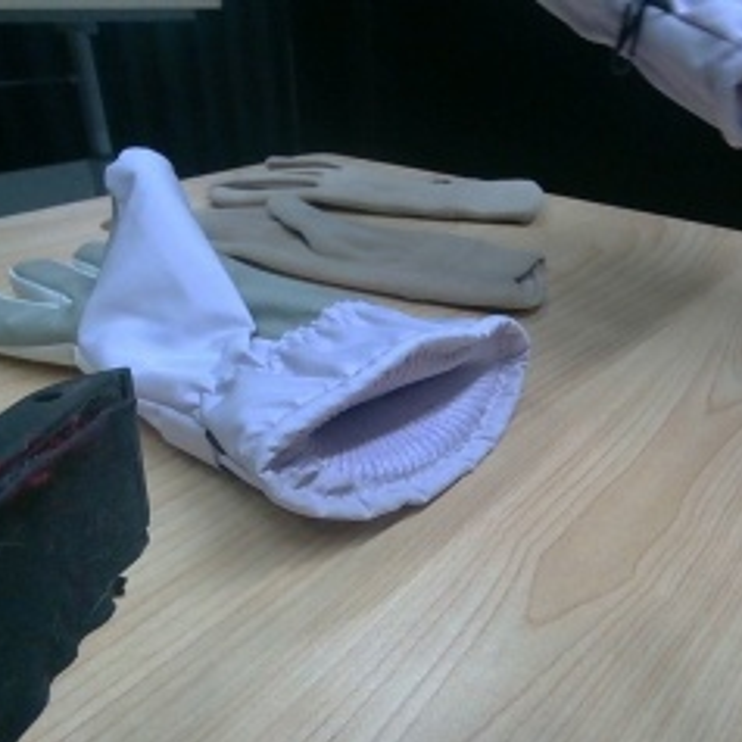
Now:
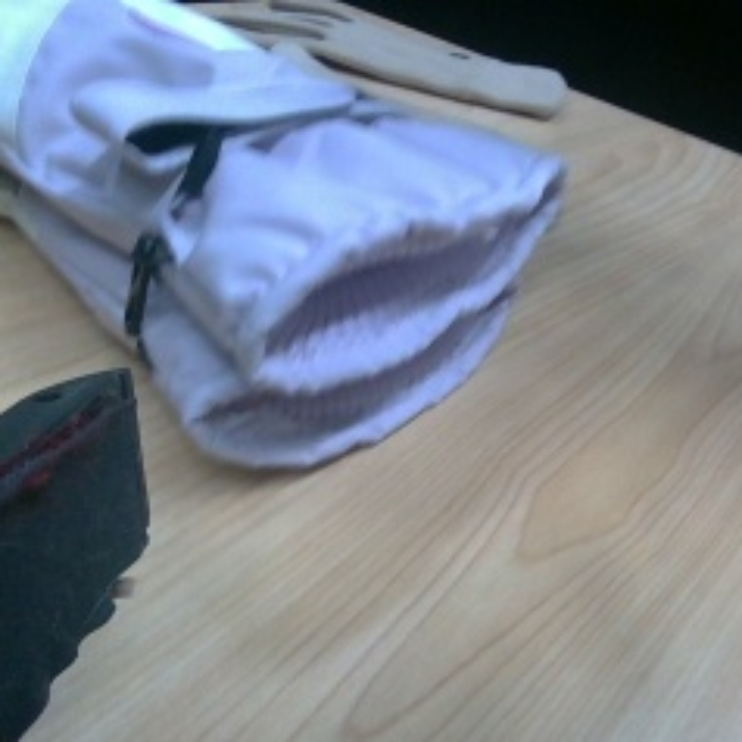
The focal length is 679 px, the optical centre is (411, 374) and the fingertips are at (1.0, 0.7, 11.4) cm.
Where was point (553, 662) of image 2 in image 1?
[571, 717]
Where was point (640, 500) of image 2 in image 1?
[646, 554]
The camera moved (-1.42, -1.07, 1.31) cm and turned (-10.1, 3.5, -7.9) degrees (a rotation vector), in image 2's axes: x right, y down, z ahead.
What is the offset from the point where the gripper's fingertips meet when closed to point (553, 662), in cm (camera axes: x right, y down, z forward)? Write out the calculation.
Match in image 1: (571, 717)
Lens distortion: small
Corrected for the turn = (571, 717) rotated by (10.1, -3.5, 7.9) degrees = (482, 589)
Disparity in y = 589 - 662 = -73 px
Pixels from centre = 589 - 374 = 215 px
Depth = (focal length * move down - pixels from centre * move ahead) / disparity = (679 * (-1.07) - 215 * 1.31) / (-73) = (-726.53 - 281.65) / (-73) = -1008.18 / (-73) = 13.8 cm
Right of the camera = (x - centre x) * depth / focal length = (553 - 411) * 13.8 / 679 = 2.9 cm
Down from the camera = (y - centre y) * depth / focal length = (662 - 374) * 13.8 / 679 = 5.9 cm
Offset = (right, down, depth) - fingertips = (2.9, 5.9, 13.8) - (1.0, 0.7, 11.4) = (1.9, 5.2, 2.4) cm
Between the fingers? no
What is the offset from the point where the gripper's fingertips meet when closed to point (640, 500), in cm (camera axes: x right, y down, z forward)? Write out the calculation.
Match in image 1: (646, 554)
Lens distortion: small
Corrected for the turn = (646, 554) rotated by (10.1, -3.5, 7.9) degrees = (576, 455)
Disparity in x = 576 - 640 = -64 px
Pixels from centre = 576 - 411 = 165 px
Depth = (focal length * move right - pixels from centre * move ahead) / disparity = (679 * (-1.42) - 165 * 1.31) / (-64) = (-964.18 - 216.15) / (-64) = -1180.33 / (-64) = 18.4 cm
Right of the camera = (x - centre x) * depth / focal length = (640 - 411) * 18.4 / 679 = 6.2 cm
Down from the camera = (y - centre y) * depth / focal length = (500 - 374) * 18.4 / 679 = 3.4 cm
Offset = (right, down, depth) - fingertips = (6.2, 3.4, 18.4) - (1.0, 0.7, 11.4) = (5.2, 2.7, 7.0) cm
Between the fingers? no
